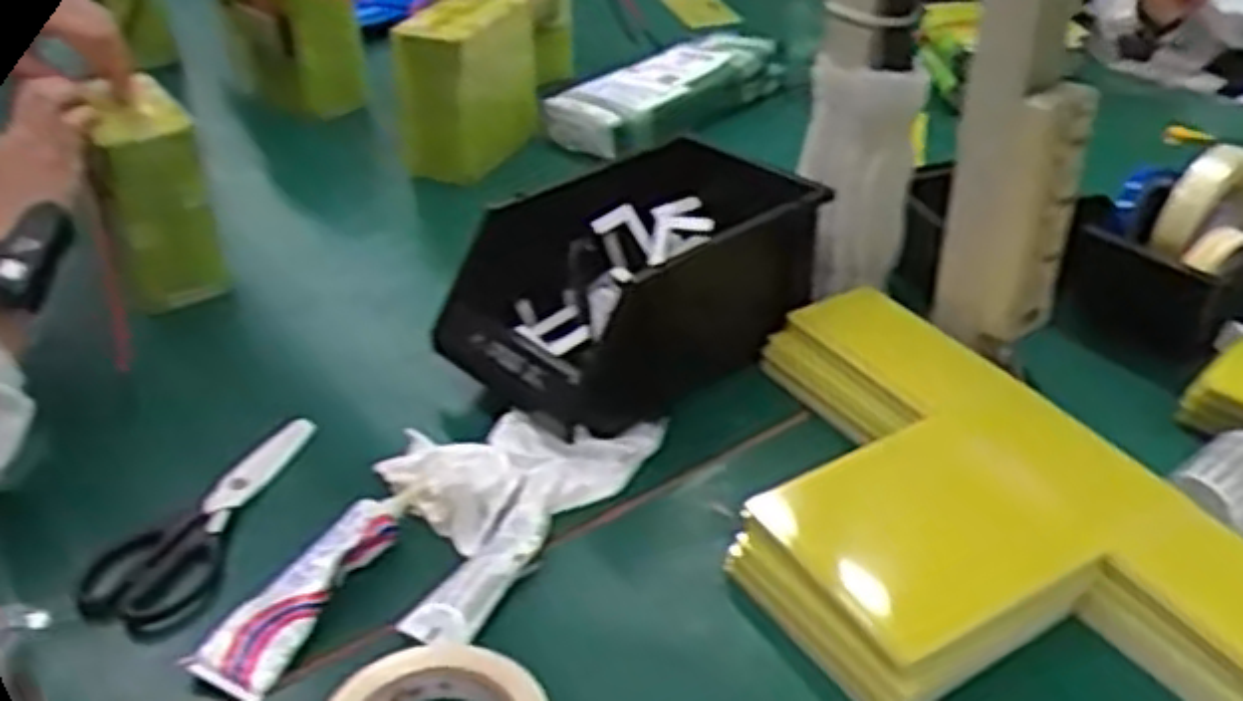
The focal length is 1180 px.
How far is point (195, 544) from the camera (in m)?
0.709
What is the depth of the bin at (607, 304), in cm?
85.9
